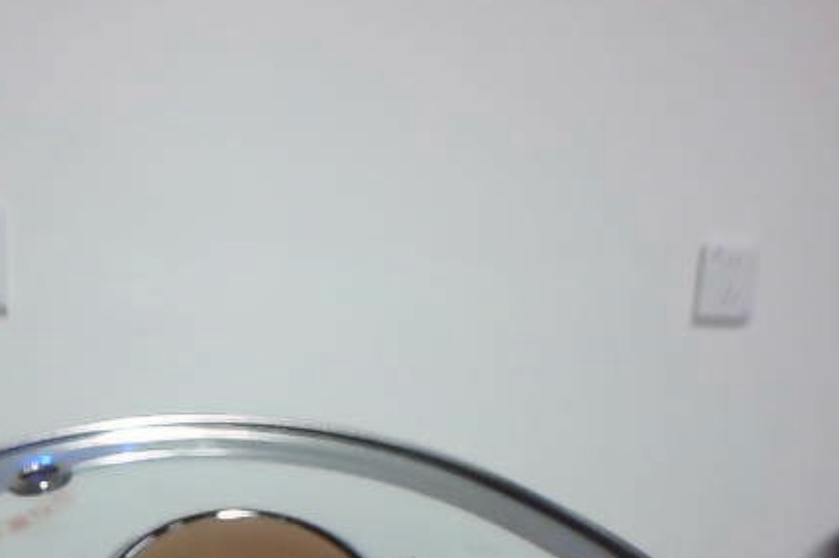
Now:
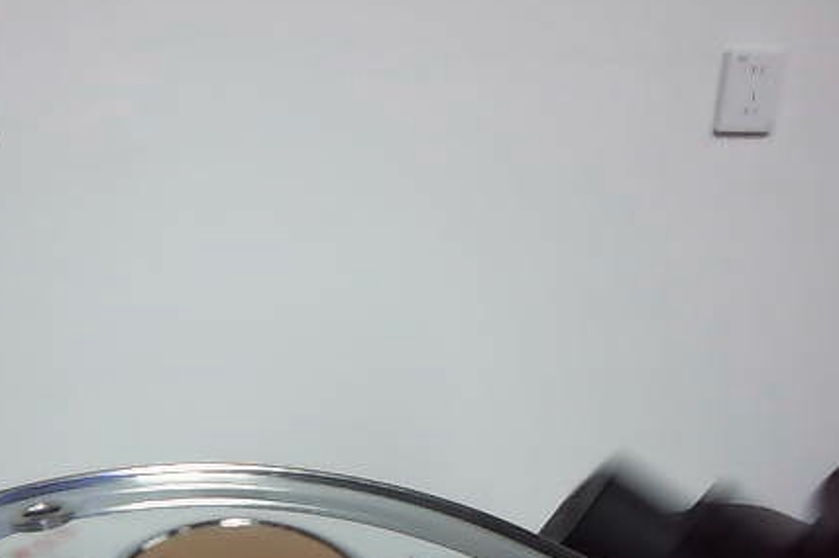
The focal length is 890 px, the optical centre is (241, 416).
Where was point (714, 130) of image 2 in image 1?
[694, 317]
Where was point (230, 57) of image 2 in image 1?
[237, 244]
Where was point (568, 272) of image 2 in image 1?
[559, 448]
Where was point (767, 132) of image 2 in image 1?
[745, 319]
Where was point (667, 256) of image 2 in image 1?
[654, 435]
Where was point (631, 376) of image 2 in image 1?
hidden
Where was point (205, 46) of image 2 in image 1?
[213, 233]
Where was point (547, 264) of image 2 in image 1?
[538, 439]
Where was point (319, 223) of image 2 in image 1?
[317, 396]
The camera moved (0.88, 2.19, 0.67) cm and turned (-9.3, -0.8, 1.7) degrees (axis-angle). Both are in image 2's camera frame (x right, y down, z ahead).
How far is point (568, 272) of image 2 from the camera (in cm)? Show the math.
Match in image 1: (559, 448)
Lens distortion: small
Corrected for the turn = (559, 448) rotated by (9.3, 0.8, -1.7) degrees = (574, 293)
Shift in y = 293 - 272 = 21 px
Pixels from centre = 293 - 416 = -123 px
Depth = (focal length * move down - pixels from centre * move ahead) / shift = (890 * 2.19 - (-123) * 0.67) / 21 = (1949.1 - (-82.41)) / 21 = 2031.51 / 21 = 96.7 cm
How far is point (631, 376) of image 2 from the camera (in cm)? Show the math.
Match in image 1: hidden, so can't triangulate
Depth by eye: about 105.2 cm
